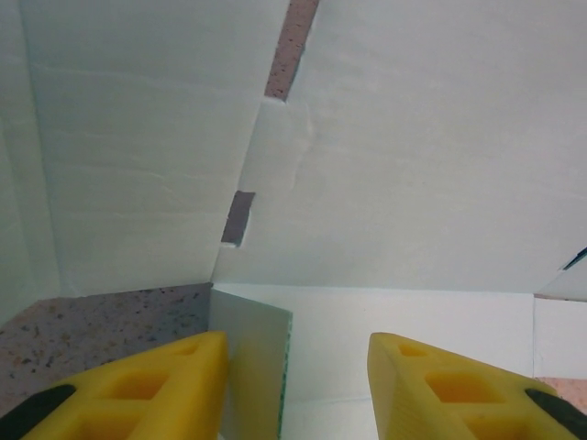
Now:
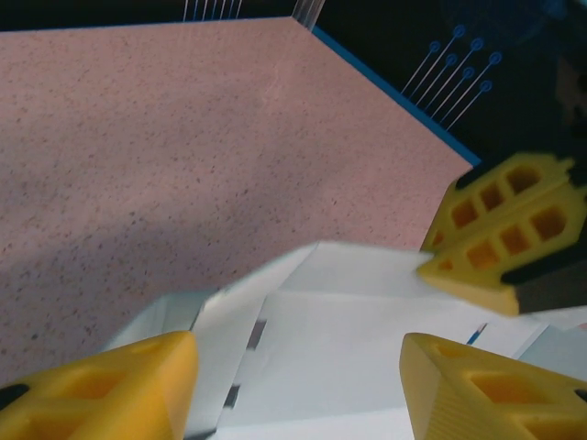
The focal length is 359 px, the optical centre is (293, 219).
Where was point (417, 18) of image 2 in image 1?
out of view
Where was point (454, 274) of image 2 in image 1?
moved
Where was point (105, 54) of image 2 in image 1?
out of view
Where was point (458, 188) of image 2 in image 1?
moved
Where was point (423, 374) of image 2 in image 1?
on the gripper
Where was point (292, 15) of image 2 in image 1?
out of view
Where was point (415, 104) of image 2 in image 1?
out of view
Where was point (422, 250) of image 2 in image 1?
moved
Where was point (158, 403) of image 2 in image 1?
on the gripper
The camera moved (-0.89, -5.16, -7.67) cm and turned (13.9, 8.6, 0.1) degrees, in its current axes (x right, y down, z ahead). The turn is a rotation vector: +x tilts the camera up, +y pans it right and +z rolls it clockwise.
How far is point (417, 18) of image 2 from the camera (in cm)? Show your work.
In image 1: out of view, so can't triangulate
Estimated depth ≈ 61.0 cm
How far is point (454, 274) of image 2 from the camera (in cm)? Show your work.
In image 1: it moved, so can't triangulate
Estimated depth ≈ 13.6 cm
